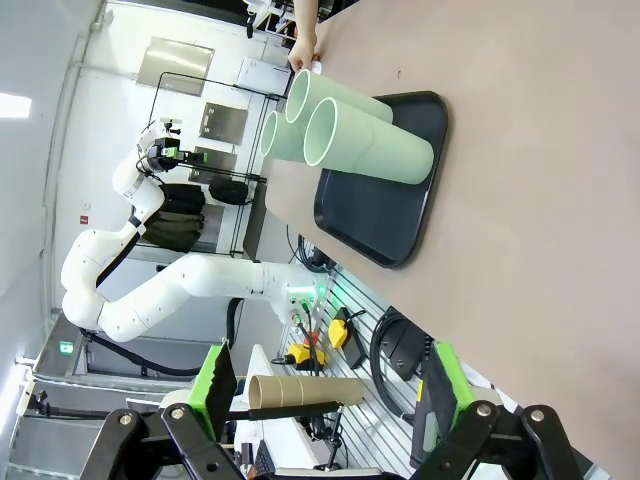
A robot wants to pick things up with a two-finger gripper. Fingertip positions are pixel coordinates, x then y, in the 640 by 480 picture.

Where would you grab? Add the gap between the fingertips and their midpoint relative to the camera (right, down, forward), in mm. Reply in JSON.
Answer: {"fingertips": [[419, 113], [427, 81]], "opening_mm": 52, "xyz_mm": [153, -227, 490]}

